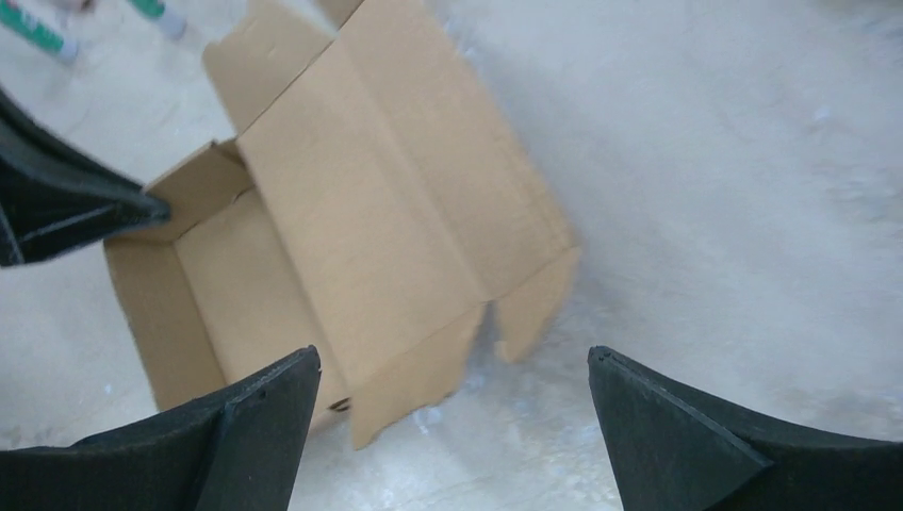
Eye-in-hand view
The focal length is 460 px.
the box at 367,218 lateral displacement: 0.05 metres to the left
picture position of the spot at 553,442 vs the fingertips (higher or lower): Lower
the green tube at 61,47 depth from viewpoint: 0.38 metres
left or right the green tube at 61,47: Left
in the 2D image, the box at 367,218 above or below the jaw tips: Above
